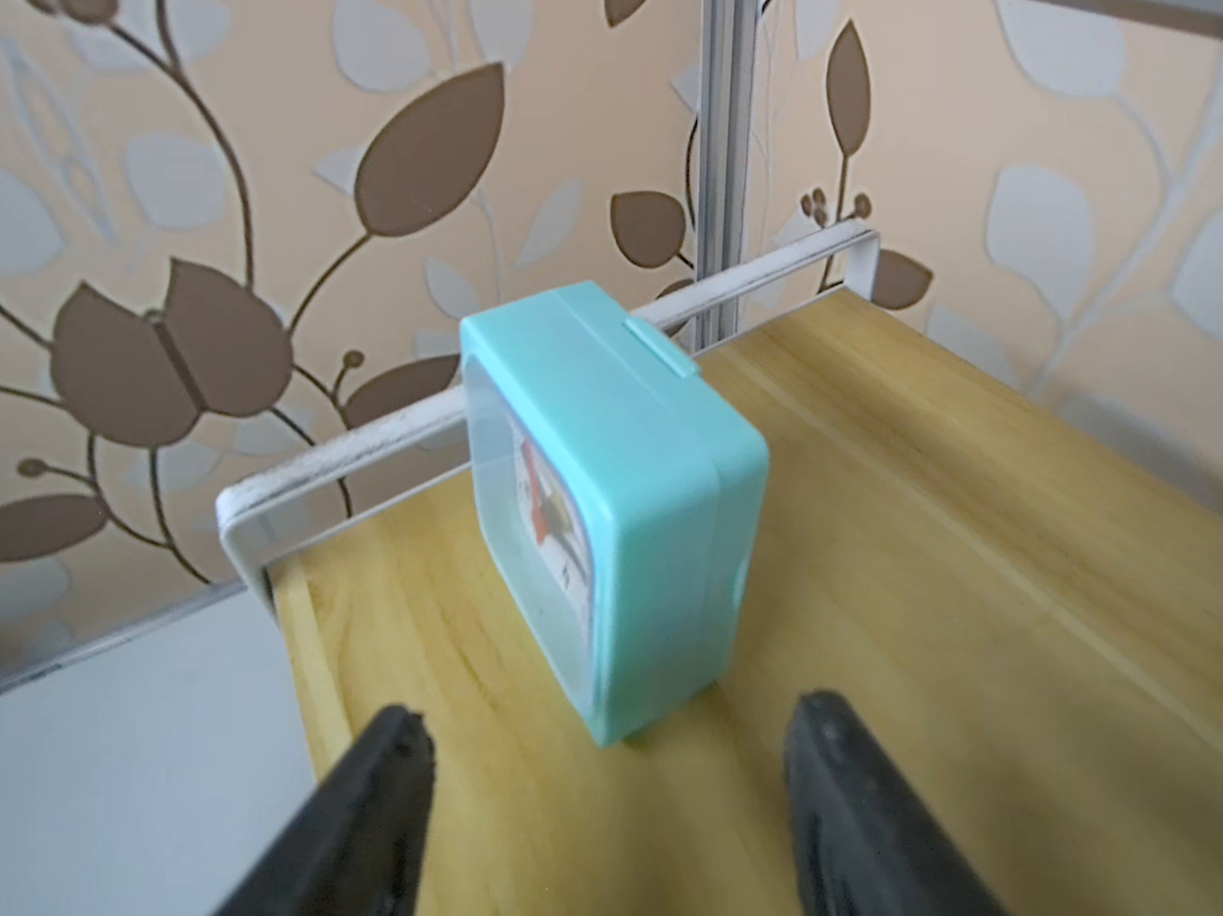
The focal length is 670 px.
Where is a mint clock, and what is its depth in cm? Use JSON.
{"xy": [620, 521], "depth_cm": 9.8}
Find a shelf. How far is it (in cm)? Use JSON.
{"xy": [974, 605], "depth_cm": 14.7}
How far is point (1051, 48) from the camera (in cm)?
35.0
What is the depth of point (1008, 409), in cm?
19.1
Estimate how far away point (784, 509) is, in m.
0.169
